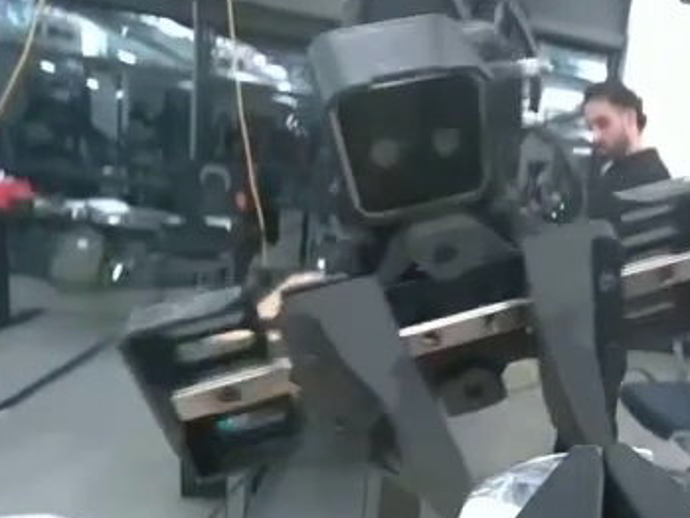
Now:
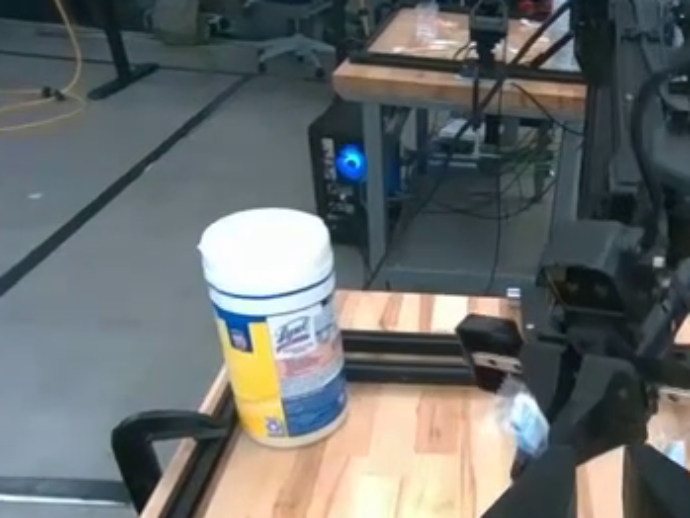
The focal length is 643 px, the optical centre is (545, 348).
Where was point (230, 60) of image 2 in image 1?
[124, 305]
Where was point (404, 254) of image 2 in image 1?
[269, 509]
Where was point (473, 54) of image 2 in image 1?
hidden
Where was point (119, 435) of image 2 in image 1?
out of view
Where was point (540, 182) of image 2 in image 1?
hidden
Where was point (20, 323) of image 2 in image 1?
out of view
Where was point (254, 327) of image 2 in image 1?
out of view
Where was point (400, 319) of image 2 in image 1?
out of view
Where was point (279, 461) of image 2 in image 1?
out of view
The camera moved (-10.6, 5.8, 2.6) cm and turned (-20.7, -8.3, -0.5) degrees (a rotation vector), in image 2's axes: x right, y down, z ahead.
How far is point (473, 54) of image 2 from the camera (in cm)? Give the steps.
In image 1: hidden, so can't triangulate
Estimated depth ≈ 190.6 cm
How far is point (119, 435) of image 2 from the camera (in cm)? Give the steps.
In image 1: out of view, so can't triangulate
Estimated depth ≈ 58.4 cm
